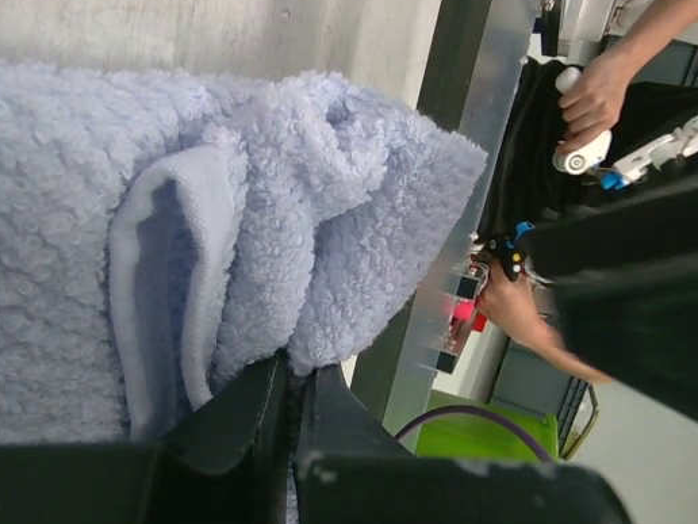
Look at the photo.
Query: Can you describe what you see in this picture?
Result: My dark gripper is at a fluffy pale blue towel on a light surface, while a person in the background holds controller-like devices in both hands.
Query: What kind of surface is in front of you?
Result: It is a flat, pale whitish tabletop with a dark edge.
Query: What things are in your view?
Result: Towel, gripper jaws, tabletop, person's hands, handheld devices, cable, green object
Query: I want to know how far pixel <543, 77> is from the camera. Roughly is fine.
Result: 1091 millimetres
